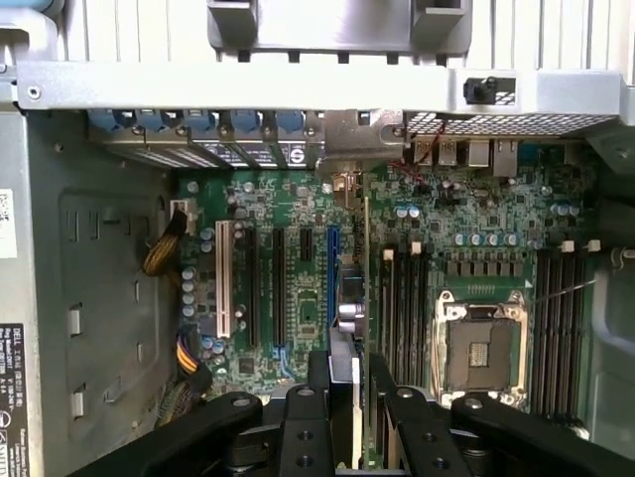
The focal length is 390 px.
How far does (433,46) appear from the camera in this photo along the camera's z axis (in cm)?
30.7

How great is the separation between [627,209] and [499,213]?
0.082 metres

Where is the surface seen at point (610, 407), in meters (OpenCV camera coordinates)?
(0.220, 0.124, 0.290)

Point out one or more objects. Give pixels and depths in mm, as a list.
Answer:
- motherboard (466, 219): 298 mm
- open CPU socket (486, 343): 304 mm
- gpu (354, 297): 146 mm

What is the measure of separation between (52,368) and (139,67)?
12.4 cm

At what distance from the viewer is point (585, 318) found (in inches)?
12.03

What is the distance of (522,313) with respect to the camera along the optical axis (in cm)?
30.3

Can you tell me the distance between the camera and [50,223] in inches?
6.24

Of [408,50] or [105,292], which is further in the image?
[408,50]

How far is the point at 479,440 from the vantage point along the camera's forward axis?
94mm

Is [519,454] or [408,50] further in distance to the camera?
[408,50]

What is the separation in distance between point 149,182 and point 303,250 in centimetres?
11.5

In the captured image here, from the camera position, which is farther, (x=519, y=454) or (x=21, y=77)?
(x=21, y=77)

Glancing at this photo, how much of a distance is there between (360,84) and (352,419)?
0.115m

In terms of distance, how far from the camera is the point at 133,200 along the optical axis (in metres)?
0.234

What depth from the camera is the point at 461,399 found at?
103 mm

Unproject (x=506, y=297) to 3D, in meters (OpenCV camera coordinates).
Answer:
(0.148, 0.043, 0.303)

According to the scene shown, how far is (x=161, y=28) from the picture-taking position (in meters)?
0.304
